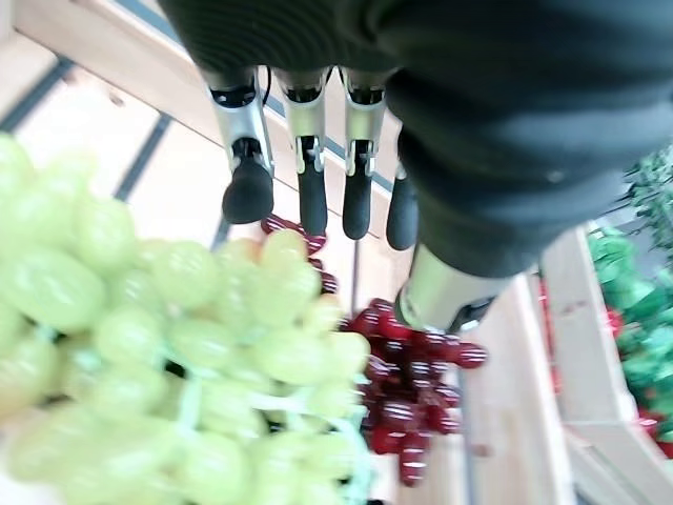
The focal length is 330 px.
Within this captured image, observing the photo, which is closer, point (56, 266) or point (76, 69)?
point (56, 266)

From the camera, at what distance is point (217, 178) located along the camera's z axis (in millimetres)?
271

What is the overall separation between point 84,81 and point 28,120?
1.98 inches

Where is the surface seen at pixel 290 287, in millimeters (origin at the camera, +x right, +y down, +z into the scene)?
(-23, 7, 141)

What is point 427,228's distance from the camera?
0.233ft

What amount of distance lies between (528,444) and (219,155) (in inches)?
12.41

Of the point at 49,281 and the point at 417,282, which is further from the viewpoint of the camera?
the point at 49,281

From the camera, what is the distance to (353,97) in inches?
5.12

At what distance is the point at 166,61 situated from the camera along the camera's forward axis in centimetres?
23.4

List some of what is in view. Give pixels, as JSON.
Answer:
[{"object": "green grapes", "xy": [158, 357]}]

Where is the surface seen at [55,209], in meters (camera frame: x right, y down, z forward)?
(-0.109, -0.023, 0.125)

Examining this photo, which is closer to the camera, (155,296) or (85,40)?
(155,296)

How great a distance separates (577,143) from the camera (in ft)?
0.151

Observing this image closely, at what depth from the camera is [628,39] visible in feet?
0.121

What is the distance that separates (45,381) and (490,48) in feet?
0.540

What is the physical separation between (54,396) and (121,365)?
0.092ft

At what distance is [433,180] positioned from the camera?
0.199 ft

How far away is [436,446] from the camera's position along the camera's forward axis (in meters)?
0.255
